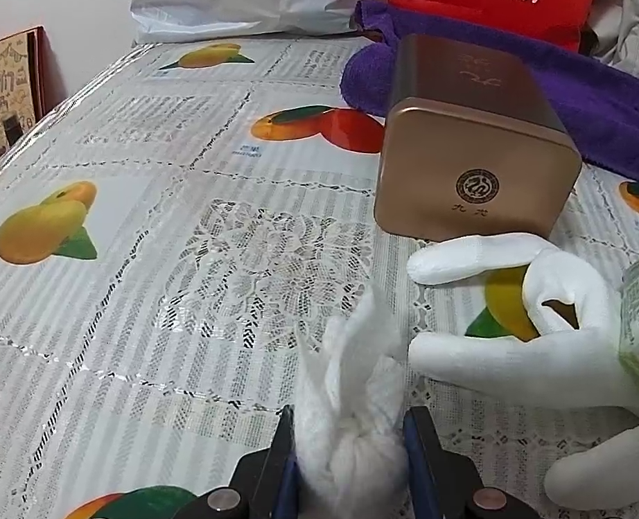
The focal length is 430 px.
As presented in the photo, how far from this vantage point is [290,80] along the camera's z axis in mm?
311

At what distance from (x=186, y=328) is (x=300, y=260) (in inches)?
2.11

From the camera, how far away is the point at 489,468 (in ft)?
0.371

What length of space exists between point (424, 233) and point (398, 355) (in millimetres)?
81

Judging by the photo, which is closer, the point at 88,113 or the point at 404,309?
the point at 404,309

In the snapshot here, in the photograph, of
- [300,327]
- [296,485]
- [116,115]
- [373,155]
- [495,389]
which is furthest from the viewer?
[116,115]

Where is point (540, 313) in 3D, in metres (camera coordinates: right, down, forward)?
(0.077, 0.017, 0.134)

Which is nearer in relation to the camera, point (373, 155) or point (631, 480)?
point (631, 480)

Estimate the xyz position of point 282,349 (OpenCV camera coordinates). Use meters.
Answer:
(-0.013, 0.030, 0.143)

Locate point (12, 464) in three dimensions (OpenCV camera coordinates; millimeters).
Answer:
(-108, 65, 105)

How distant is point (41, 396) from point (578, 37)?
1.833ft

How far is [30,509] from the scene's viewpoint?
0.313 feet

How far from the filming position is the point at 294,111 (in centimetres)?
27.1

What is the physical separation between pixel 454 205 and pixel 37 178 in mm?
240

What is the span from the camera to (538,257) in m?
0.144

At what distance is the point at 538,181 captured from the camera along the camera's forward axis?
0.508 ft

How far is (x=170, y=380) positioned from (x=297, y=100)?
0.216 metres

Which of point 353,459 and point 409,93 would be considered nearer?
point 353,459

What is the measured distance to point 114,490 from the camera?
0.345 feet

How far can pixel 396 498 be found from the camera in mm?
91

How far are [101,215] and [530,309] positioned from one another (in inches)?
7.74

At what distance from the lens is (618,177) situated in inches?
9.80

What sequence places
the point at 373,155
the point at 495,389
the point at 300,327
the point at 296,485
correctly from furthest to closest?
1. the point at 373,155
2. the point at 300,327
3. the point at 495,389
4. the point at 296,485
